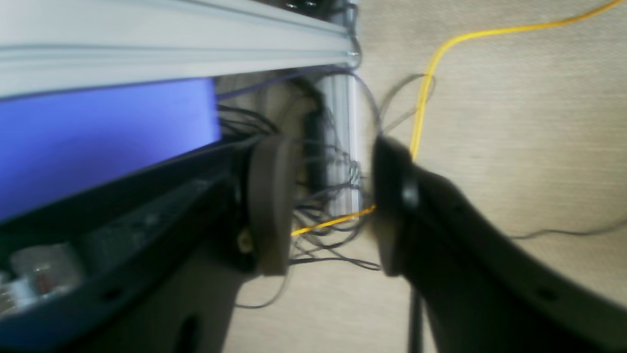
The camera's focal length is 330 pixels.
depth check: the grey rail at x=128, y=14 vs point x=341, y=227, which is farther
point x=341, y=227
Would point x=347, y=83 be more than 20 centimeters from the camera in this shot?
yes
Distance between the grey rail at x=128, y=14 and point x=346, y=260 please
roughly 63.4 centimeters
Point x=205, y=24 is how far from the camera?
roughly 20.3 centimeters
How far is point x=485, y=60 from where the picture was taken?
roughly 51.5 centimeters
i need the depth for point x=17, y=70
roughly 12.3 centimeters
